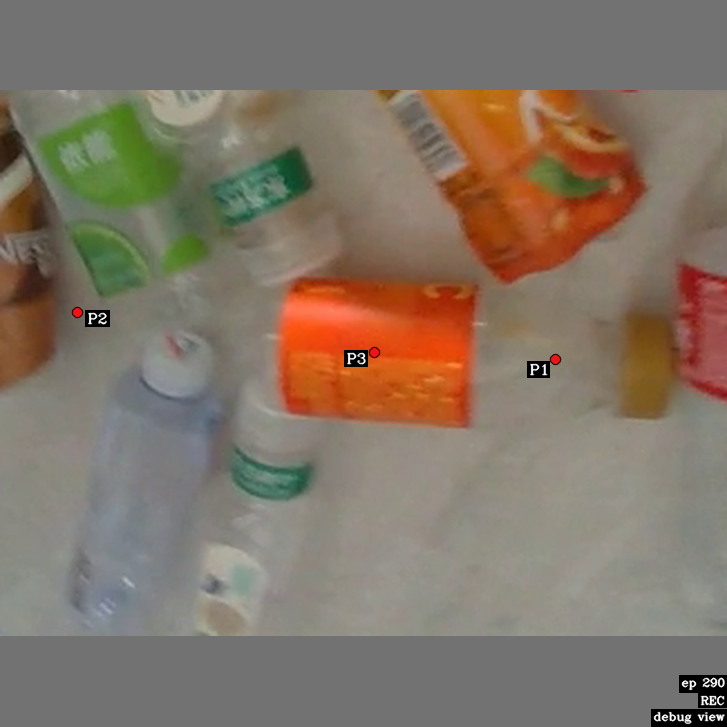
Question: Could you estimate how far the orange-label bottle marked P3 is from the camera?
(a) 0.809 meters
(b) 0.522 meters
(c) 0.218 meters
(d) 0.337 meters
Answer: (d)

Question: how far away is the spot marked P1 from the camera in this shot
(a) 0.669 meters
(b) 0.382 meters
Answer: (b)

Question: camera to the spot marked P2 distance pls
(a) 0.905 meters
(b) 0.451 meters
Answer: (b)

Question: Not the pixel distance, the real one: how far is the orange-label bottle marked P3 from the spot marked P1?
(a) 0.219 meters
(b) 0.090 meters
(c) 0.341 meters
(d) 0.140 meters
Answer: (b)

